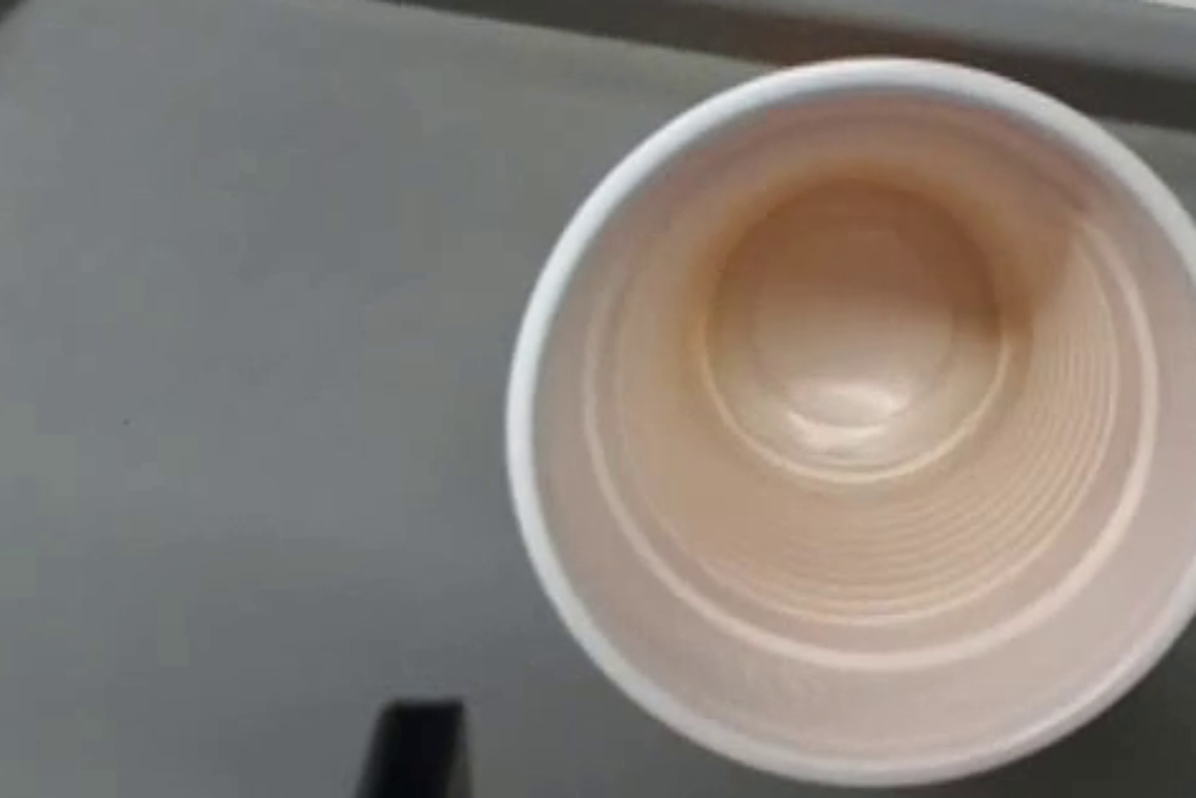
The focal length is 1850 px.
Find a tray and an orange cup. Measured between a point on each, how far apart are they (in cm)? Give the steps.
Tray: at (196, 372), depth: about 36.3 cm
Orange cup: at (887, 473), depth: about 34.7 cm
Gap across the image: about 13.5 cm
Depth gap = 36.3 - 34.7 = 1.6 cm
Straight-line distance = sqrt(gap across the image^2 + depth gap^2) = sqrt(13.5^2 + 1.6^2) = 13.6 cm
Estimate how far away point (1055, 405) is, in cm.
30.6
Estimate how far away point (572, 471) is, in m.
0.254
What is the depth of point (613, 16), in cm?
33.2
